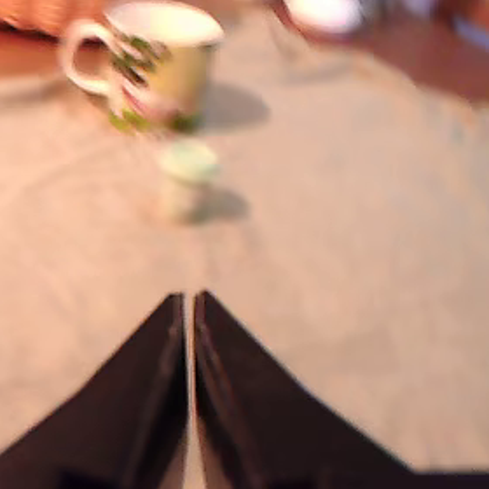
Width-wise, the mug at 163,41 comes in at 11 cm.
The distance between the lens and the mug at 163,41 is 53 cm.
